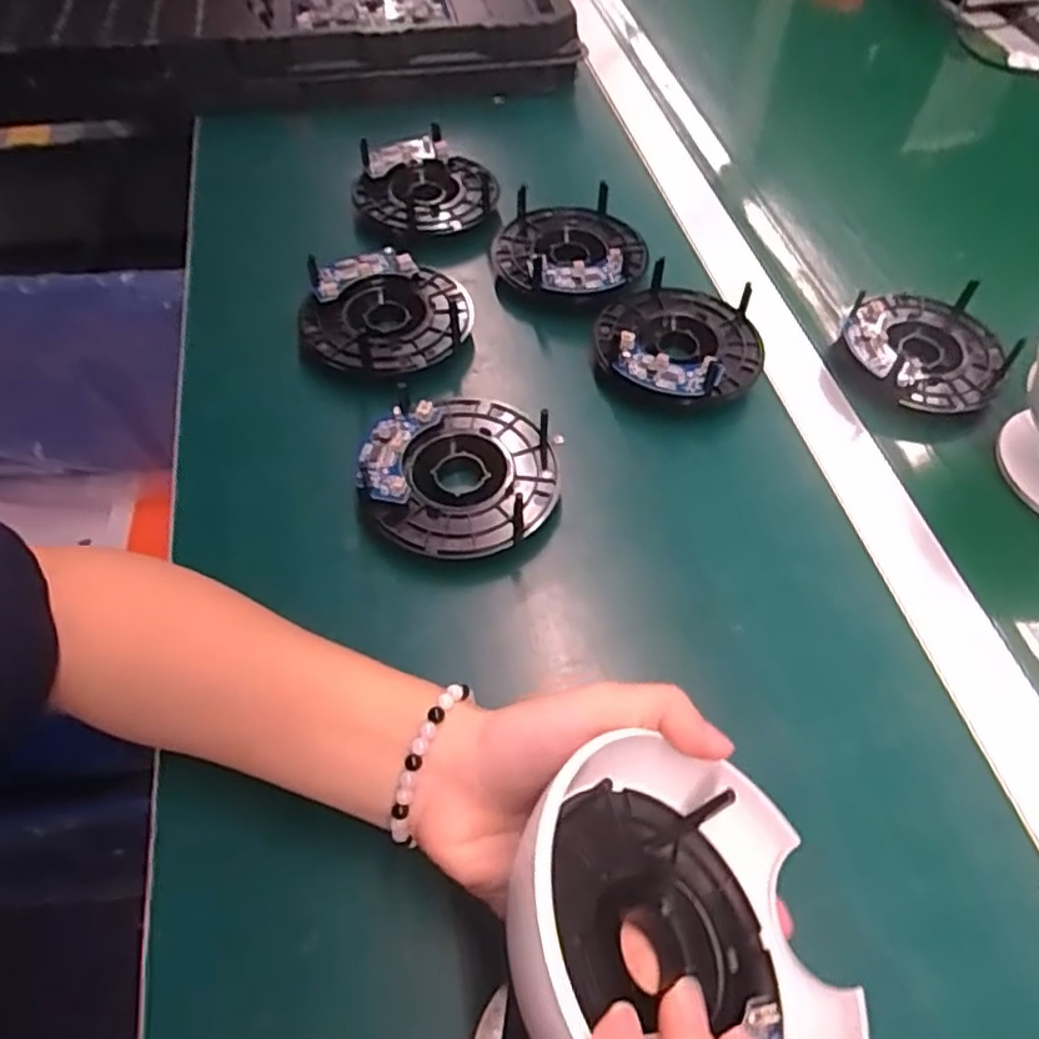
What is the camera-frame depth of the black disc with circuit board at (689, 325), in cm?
44.2
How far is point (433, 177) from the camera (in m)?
0.512
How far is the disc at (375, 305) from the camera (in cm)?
44.6
